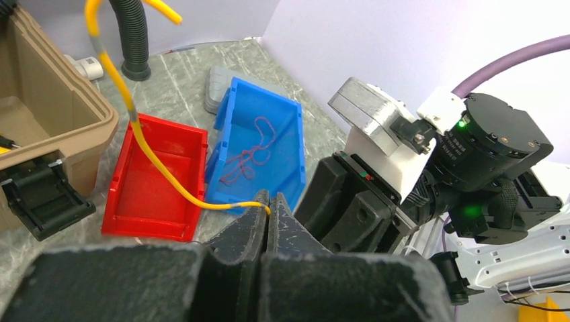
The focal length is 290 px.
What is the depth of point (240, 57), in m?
0.80
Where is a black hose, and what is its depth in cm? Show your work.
Position in the image: (135, 33)
Endpoints: (121, 41), (147, 36)
Size in the image = √((147 - 121)² + (41 - 36)²) = 26 px
Real size ≈ 4.6 cm
Depth = focal length × real size / size in the image = 290 × 4.6 / 26 = 51.3 cm
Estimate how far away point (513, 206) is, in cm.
23.8
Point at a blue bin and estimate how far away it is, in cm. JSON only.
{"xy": [258, 125], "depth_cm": 64.6}
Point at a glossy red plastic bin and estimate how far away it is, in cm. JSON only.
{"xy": [149, 211], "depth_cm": 45.2}
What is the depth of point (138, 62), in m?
0.56
